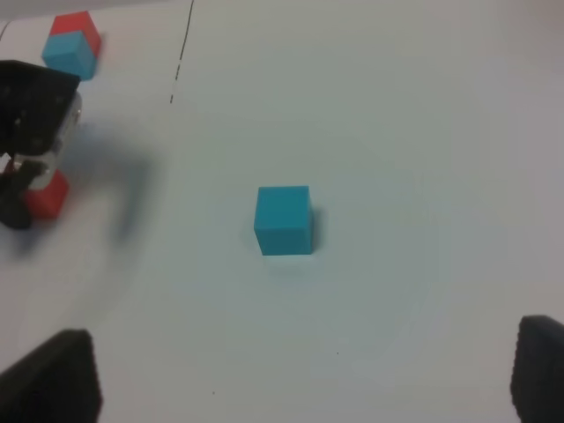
- What's the remaining forward stroke to the cyan block near (283, 215)?
Options: 275 millimeters | 665 millimeters | 177 millimeters | 428 millimeters
- 275 millimeters
- am I lined up on the cyan block near (283, 215) to within 37 millimeters
Options: Yes | No
- No
